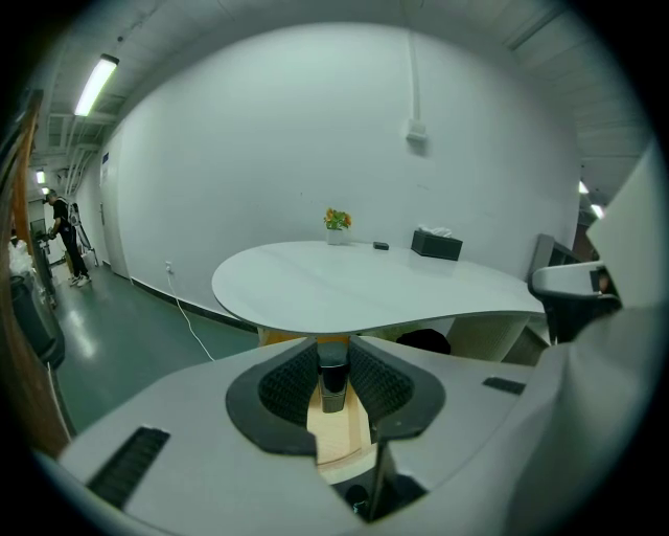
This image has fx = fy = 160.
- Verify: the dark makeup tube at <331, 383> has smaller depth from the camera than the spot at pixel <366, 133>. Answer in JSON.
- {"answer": true}
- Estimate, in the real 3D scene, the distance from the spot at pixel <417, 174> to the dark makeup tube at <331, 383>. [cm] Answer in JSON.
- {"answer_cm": 84.0}
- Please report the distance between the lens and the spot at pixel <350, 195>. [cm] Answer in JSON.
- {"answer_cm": 69.6}
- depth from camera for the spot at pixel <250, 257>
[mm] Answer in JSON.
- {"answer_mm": 448}
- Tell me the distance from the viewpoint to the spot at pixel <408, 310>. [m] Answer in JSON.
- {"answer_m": 0.260}
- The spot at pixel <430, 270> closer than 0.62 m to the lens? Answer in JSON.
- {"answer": true}
